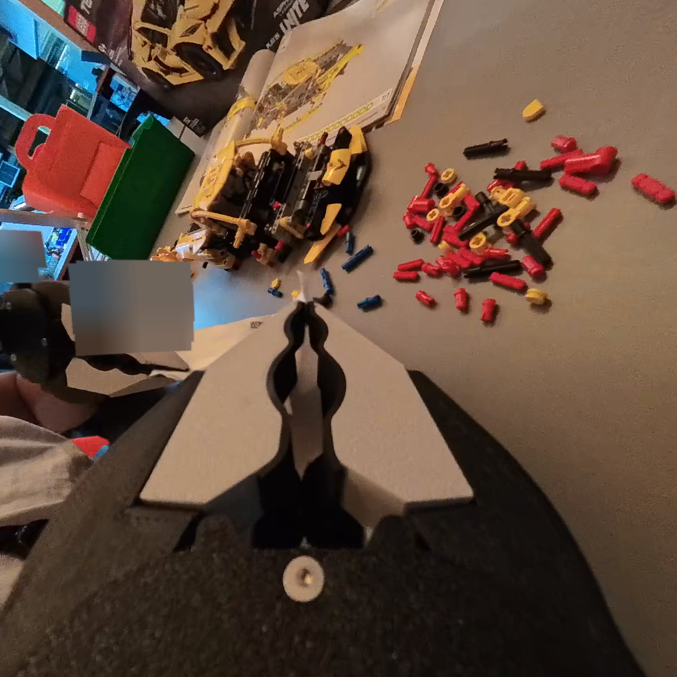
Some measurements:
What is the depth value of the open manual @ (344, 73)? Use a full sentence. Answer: The camera is separated from the open manual @ (344, 73) by 13.7 inches.
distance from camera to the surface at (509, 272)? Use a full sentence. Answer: The picture puts the surface at (509, 272) at a depth of 6.5 inches.
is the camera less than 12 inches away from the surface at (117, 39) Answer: No.
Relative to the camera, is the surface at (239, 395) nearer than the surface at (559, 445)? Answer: Yes.
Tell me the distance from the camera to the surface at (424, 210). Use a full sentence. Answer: The z-distance from the camera to the surface at (424, 210) is 8.2 inches.
